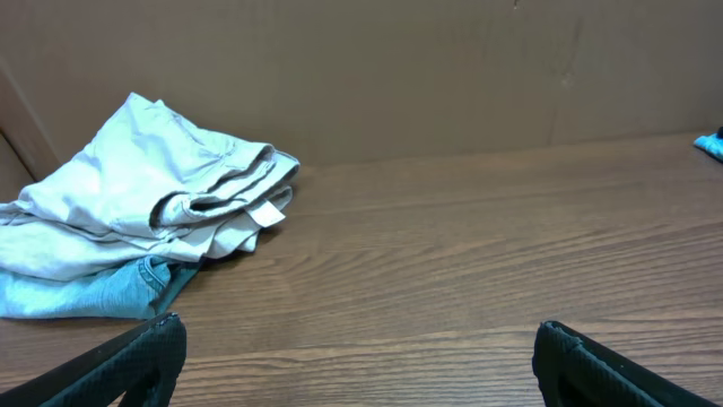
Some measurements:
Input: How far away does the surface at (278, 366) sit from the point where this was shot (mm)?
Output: 286 millimetres
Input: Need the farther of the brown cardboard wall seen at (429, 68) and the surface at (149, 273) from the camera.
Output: The brown cardboard wall seen at (429, 68)
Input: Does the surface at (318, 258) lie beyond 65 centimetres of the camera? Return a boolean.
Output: False
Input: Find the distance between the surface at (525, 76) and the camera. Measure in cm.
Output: 56.2 centimetres
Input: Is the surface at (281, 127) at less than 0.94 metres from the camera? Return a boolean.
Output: True
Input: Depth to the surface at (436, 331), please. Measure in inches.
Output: 12.0 inches
